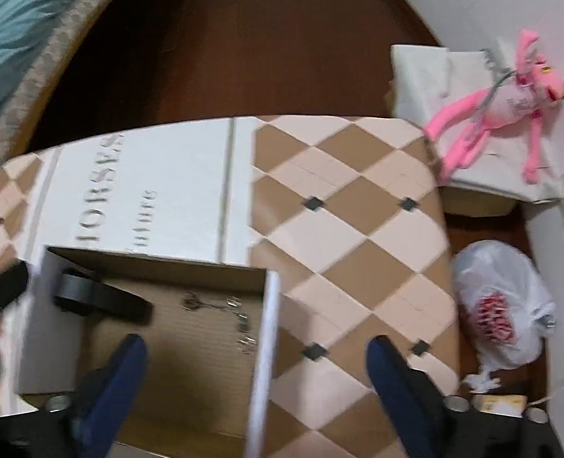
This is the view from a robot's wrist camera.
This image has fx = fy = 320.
need distance the cardboard box at pixel (265,357) to the tablecloth at pixel (341,223)
Measure in millimeters. Leave out the unit. 137
For this image, is the camera closer to the pink plush toy at pixel (497,103) or not, when compared with the spot at pixel (397,104)? Answer yes or no. Yes.
From the viewpoint of this shot, is the cardboard box at pixel (265,357) under 300 millimeters away? Answer yes or no. Yes.
how far the spot at pixel (228,282) from the pink plush toy at pixel (497,103)
Measure in millimeters. Leave out the unit. 672
So how far is the spot at pixel (340,194) from the spot at pixel (397,104), in millimeters? Leave out the unit. 568
